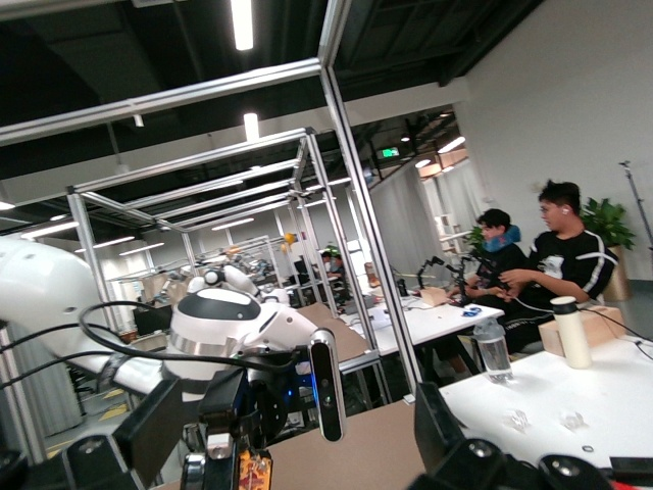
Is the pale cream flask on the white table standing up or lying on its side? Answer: The cream flask is standing upright.
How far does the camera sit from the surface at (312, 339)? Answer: Approx. 0.390 meters
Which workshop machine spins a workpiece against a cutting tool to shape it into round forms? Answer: A lathe
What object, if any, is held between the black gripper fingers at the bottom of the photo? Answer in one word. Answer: Nothing
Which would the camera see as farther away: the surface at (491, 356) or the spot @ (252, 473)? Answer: The surface at (491, 356)
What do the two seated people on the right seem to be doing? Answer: Working with handheld equipment
